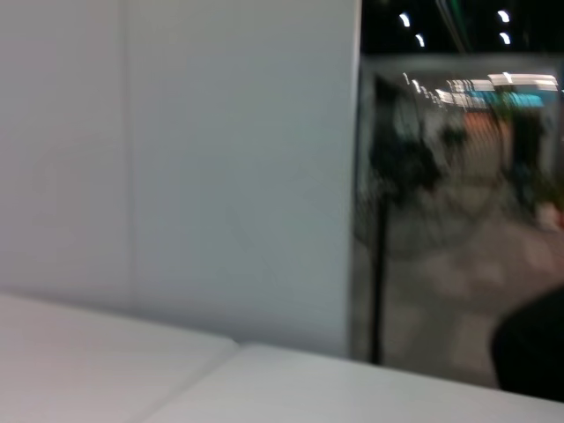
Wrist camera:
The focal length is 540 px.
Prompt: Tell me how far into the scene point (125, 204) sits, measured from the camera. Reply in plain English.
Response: The range from the camera to point (125, 204) is 935 millimetres.

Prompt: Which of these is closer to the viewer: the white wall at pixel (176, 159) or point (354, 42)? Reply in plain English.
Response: Between the white wall at pixel (176, 159) and point (354, 42), the one closer to the camera is point (354, 42).

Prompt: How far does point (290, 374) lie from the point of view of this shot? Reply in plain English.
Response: From where the picture was taken, point (290, 374) is about 695 millimetres away.

